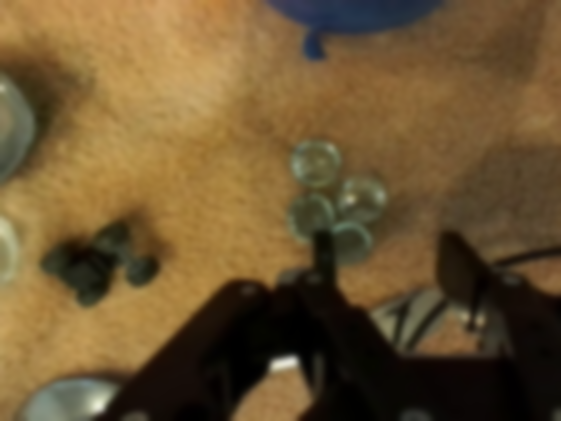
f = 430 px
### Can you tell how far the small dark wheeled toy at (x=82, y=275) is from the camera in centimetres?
16.8

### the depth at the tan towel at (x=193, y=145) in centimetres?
16.5

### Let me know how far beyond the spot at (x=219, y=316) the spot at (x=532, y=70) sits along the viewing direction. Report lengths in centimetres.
5.3

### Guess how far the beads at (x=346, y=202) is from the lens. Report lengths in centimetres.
17.2

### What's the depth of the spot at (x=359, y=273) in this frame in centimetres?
17.8

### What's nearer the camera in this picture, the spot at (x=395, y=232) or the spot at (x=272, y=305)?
spot at (x=272, y=305)

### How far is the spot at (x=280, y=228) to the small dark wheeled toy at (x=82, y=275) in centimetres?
7.7

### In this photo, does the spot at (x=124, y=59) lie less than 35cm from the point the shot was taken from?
Yes

